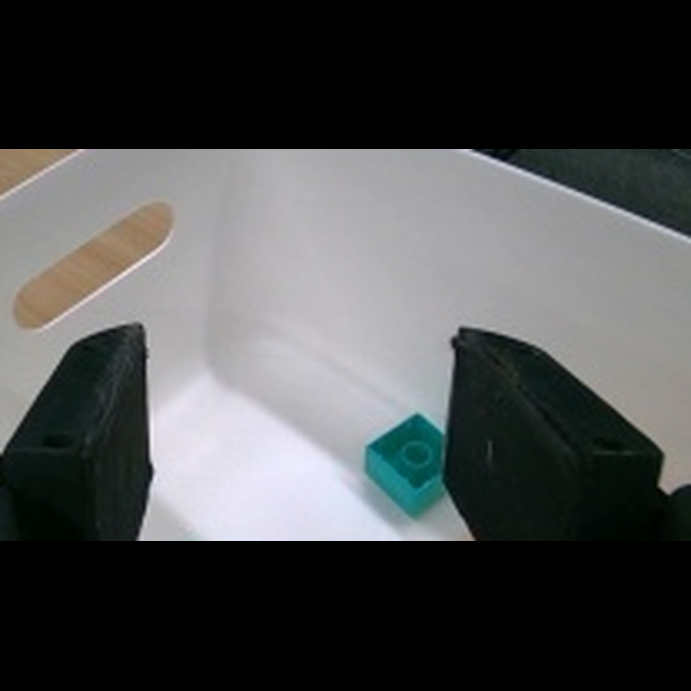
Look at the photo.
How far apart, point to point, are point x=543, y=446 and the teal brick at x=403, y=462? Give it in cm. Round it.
23 cm
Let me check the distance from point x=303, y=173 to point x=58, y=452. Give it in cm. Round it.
25 cm
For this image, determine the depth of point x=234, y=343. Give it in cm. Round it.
37 cm
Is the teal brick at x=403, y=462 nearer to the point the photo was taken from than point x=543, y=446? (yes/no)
no
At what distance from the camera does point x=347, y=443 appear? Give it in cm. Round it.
34 cm
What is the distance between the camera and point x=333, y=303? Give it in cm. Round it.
35 cm
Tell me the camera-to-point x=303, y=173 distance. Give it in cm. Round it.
31 cm
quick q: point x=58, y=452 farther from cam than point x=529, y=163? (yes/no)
no
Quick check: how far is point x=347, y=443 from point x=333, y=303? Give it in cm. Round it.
7 cm
